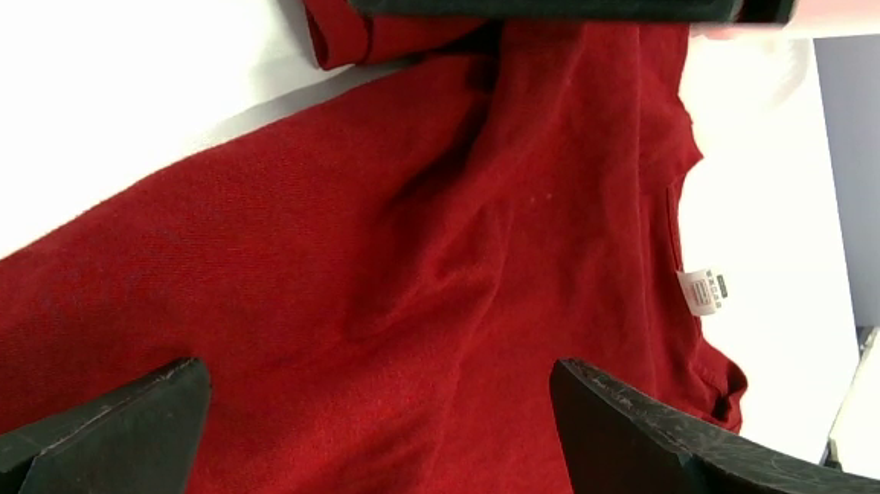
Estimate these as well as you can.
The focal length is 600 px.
**Question:** For a robot that picked up the small white tag, which way would it carry it to reach the cloth at [380, 266], left or right in the frame?
A. right
B. left
**Answer:** B

**Question:** hey, quick one: if someone slid the cloth at [380, 266] over to the small white tag, would it be getting closer to the camera or farther from it?
A. farther
B. closer
**Answer:** A

